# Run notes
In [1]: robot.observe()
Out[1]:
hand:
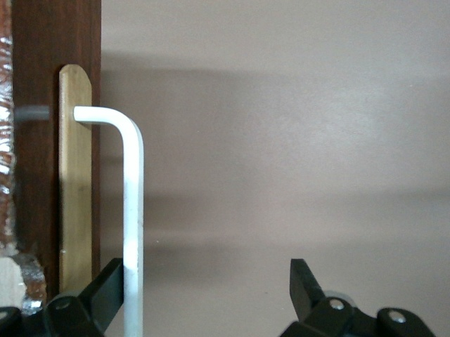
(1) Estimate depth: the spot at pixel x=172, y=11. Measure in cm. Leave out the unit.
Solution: 27.8
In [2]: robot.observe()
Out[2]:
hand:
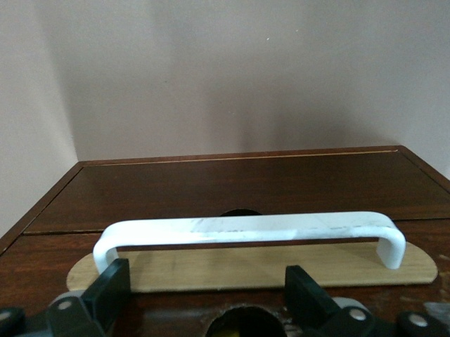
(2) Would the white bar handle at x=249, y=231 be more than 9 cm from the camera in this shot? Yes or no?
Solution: yes
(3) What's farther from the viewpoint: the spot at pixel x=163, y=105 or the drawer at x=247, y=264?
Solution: spot at pixel x=163, y=105
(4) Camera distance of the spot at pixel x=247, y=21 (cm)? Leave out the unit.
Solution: 22.7
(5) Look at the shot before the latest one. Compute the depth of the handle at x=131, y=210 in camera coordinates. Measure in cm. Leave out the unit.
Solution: 13.4
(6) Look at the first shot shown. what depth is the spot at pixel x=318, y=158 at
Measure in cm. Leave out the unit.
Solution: 28.4
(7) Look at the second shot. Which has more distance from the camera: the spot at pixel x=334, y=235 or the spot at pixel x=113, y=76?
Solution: spot at pixel x=113, y=76
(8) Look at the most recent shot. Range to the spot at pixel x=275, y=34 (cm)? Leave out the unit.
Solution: 23.2
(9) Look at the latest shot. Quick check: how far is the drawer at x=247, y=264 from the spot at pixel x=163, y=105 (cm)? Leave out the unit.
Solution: 17.5
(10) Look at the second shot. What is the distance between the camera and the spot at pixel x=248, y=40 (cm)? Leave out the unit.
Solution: 23.4
